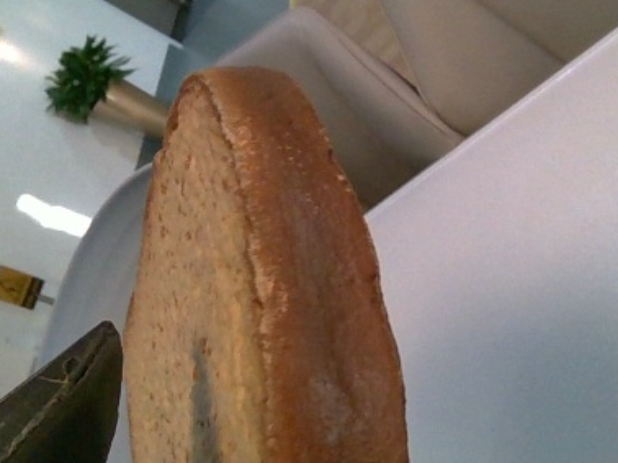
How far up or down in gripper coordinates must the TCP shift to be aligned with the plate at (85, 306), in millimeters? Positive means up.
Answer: -106
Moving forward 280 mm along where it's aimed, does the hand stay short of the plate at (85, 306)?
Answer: No
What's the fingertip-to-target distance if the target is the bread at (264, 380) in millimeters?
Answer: 33
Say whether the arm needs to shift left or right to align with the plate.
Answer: left
